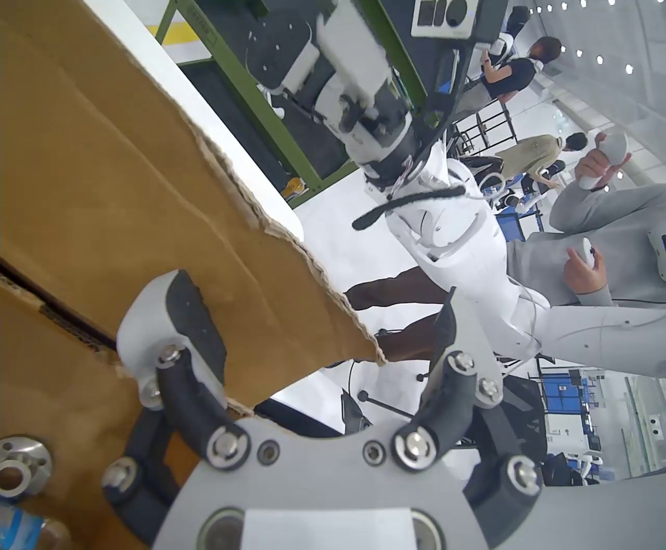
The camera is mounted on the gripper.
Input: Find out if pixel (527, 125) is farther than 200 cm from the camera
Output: Yes
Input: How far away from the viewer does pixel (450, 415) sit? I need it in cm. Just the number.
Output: 6.7
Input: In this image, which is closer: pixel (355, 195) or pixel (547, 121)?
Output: pixel (355, 195)
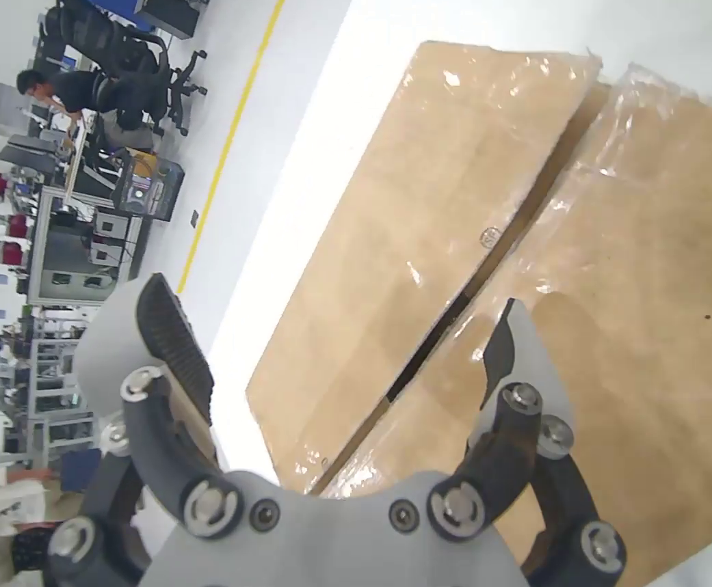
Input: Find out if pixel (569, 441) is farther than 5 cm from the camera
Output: Yes
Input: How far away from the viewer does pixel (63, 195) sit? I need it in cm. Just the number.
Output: 240.0
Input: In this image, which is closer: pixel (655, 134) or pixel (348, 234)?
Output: pixel (655, 134)
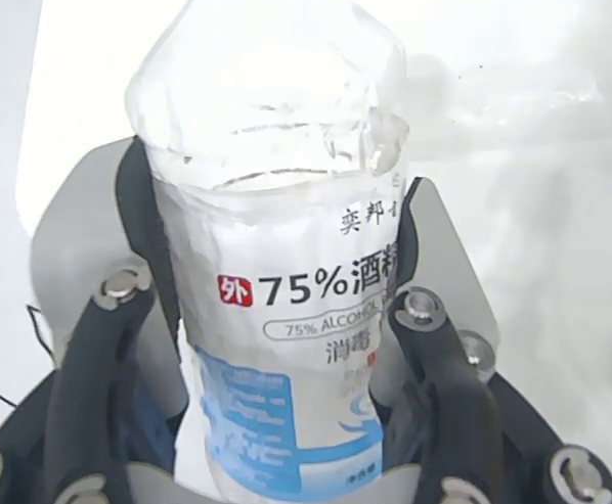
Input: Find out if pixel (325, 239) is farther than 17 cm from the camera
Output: No
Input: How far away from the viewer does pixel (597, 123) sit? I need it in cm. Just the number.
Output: 25.4
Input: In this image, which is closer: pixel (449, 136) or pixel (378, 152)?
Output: pixel (378, 152)
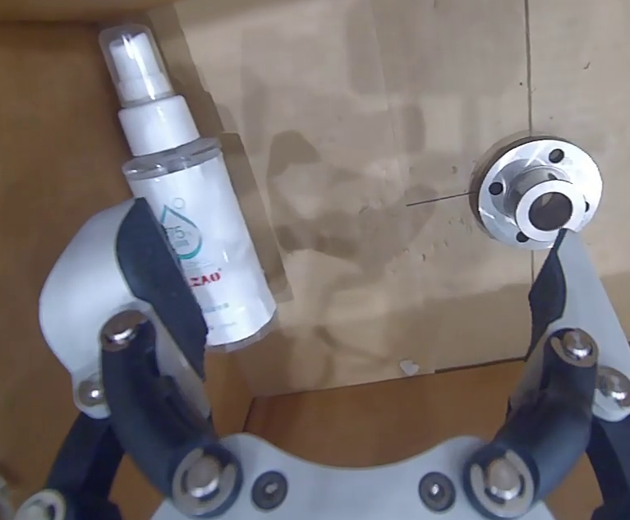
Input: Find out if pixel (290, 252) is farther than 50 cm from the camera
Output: No
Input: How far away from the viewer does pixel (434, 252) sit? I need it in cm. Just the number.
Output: 20.1
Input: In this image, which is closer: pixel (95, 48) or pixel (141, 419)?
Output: pixel (141, 419)
